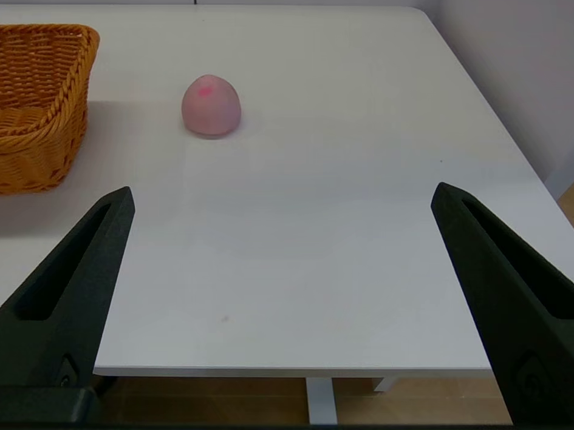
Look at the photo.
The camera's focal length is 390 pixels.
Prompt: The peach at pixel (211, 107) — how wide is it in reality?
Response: 6.0 centimeters.

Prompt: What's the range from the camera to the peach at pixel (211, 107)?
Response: 38.3 centimeters.

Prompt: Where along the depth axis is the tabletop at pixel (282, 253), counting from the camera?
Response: 30.9 centimeters.

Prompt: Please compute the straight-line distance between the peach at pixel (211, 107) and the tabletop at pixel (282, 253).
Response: 16.7 centimeters.

